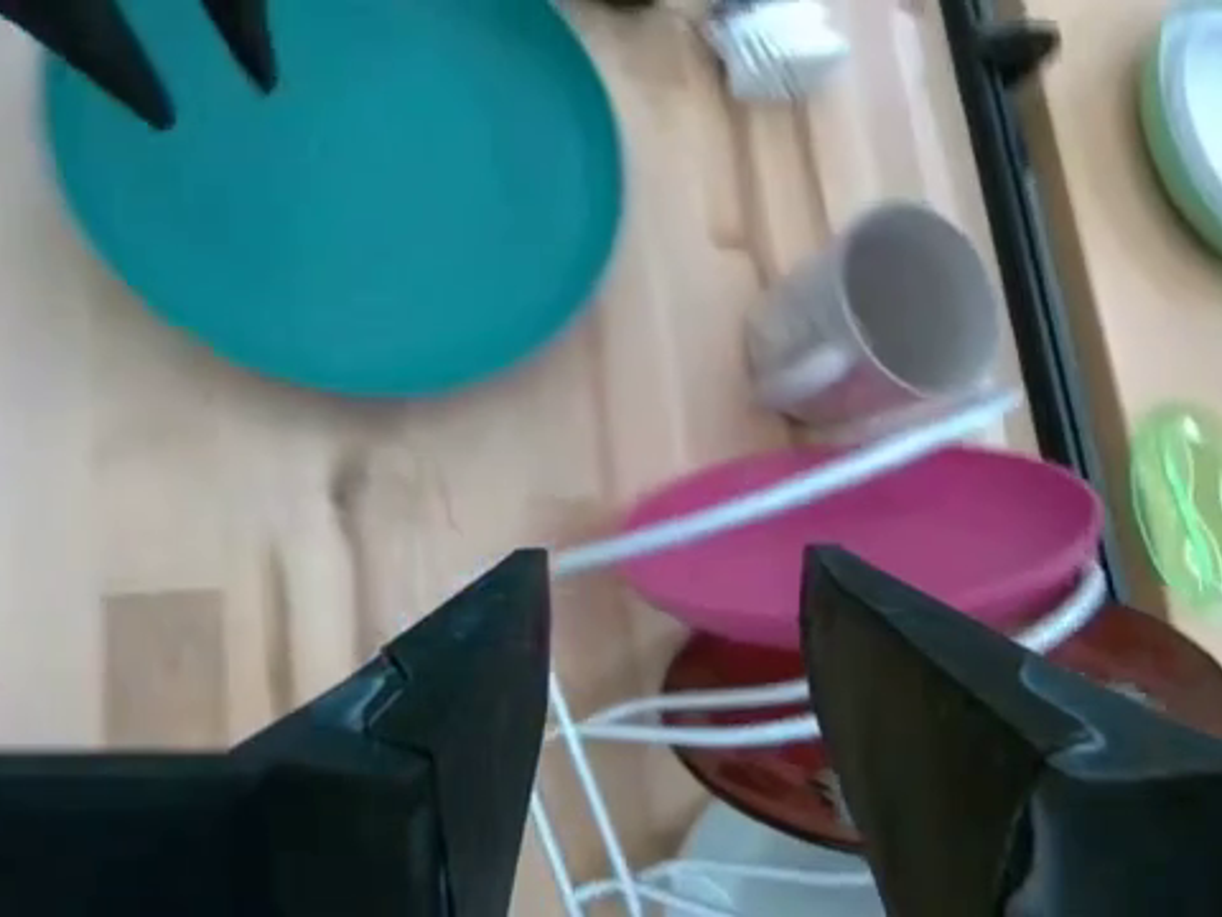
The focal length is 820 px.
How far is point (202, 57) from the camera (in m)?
0.378
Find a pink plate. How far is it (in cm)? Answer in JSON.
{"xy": [978, 520], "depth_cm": 33.6}
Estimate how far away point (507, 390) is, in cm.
40.7
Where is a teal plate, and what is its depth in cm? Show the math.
Location: (360, 220)
Edges: (70, 198), (619, 198)
Size in the image = 619 - 70 = 549 px
True size ≈ 24.9 cm
Distance = focal length * true size / size in the image = 820 * 24.9 / 549 = 37.2 cm
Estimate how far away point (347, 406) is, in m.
0.374
